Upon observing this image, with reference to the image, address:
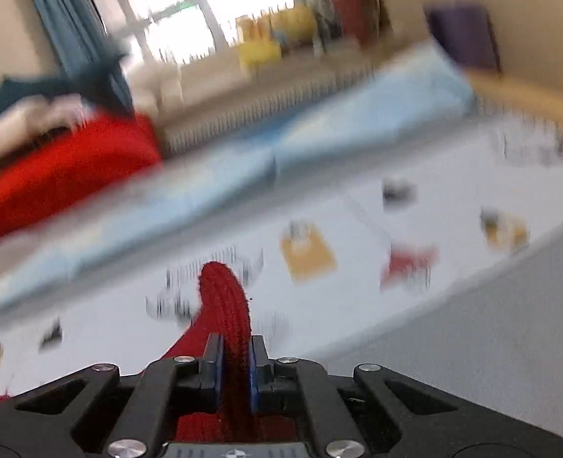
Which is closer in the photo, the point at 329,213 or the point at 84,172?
the point at 329,213

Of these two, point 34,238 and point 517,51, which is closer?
point 34,238

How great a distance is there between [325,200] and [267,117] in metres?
0.650

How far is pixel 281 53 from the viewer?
126.7cm

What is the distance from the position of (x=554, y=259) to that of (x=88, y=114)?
1.086 meters

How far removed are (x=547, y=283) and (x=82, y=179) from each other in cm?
89.3

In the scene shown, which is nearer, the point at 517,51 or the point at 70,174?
the point at 70,174

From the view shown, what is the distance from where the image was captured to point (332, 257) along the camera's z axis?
46.6cm

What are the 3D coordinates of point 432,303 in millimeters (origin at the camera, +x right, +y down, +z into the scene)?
(155, 72, 351)

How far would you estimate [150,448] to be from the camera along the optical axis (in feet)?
0.172

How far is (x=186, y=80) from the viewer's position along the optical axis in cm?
133.9

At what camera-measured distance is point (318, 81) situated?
1284mm

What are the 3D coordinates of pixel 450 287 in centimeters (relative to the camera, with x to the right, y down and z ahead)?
(17.9, 5.8, 35.8)

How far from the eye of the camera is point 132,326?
18.77 inches

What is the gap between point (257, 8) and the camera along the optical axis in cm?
189.8

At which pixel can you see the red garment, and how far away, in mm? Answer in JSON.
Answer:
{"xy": [223, 298], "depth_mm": 147}

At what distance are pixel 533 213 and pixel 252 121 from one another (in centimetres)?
95.8

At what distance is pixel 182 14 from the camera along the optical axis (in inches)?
72.57
